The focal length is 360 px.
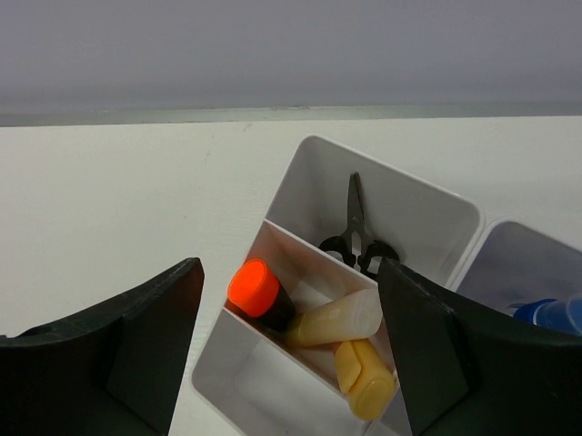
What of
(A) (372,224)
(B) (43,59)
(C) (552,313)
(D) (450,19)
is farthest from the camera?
(B) (43,59)

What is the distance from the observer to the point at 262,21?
297 millimetres

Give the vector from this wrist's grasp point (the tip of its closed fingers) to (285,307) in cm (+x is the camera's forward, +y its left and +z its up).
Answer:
(8.6, 0.2, -3.9)

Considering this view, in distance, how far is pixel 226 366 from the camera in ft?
0.78

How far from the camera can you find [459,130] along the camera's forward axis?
1.059 feet

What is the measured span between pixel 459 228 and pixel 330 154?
0.07 meters

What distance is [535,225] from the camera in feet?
0.90

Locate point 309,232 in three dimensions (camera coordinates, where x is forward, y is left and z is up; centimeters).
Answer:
(24.0, -1.5, -1.0)

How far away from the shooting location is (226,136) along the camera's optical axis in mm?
370

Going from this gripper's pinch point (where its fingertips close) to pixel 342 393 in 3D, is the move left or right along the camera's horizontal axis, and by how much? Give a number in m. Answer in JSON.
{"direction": "right", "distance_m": 0.025}

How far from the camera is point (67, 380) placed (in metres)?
0.06

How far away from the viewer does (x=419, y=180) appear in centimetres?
16.3

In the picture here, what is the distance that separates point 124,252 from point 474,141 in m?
0.33

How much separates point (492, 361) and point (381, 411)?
0.11 meters

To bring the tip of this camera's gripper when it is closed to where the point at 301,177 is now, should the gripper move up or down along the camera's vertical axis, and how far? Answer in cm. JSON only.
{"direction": "up", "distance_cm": 4.2}

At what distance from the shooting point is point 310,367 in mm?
191

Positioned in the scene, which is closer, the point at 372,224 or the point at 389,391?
the point at 389,391

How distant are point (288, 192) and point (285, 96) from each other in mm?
215

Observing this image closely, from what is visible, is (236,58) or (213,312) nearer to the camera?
(213,312)

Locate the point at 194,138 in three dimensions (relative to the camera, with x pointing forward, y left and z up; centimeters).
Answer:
(37.7, 9.8, 8.2)

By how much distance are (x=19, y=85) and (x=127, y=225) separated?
24.1 cm

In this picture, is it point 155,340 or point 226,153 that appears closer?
point 155,340

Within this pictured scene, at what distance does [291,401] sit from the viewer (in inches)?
9.86

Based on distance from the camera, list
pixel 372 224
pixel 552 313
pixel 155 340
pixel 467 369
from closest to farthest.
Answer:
1. pixel 467 369
2. pixel 155 340
3. pixel 552 313
4. pixel 372 224

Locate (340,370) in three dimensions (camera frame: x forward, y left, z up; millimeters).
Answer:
(169, -25, -73)

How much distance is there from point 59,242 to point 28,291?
5.2 centimetres

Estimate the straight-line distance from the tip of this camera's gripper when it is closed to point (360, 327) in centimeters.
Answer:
4.9
